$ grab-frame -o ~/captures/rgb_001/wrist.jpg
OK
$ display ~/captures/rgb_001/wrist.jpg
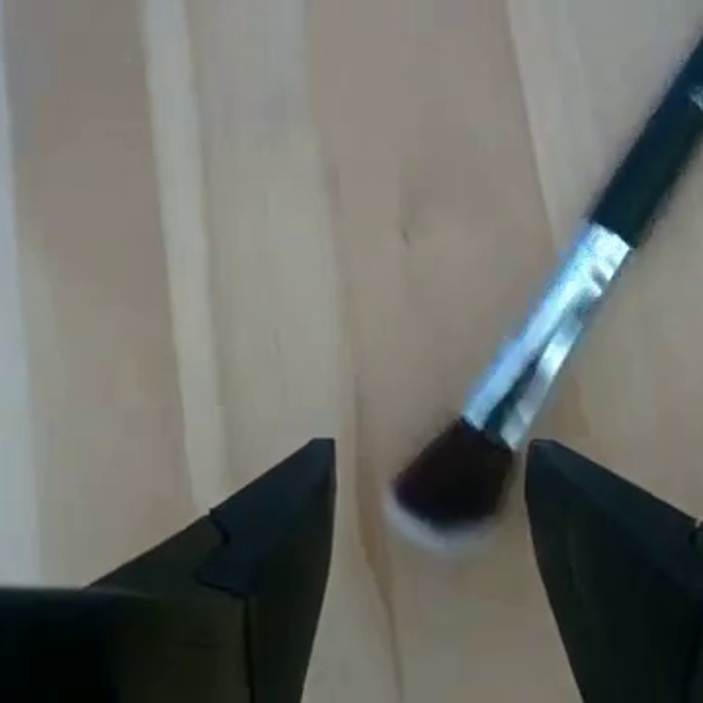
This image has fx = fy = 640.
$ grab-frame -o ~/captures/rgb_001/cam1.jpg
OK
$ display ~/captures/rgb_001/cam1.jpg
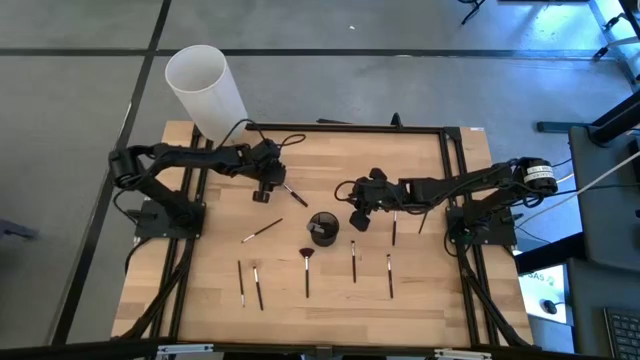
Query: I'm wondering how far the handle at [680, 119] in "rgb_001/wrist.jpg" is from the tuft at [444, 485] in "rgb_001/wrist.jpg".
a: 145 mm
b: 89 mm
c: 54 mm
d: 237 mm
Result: b
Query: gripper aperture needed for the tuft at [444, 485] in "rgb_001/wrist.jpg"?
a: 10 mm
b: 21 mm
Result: b
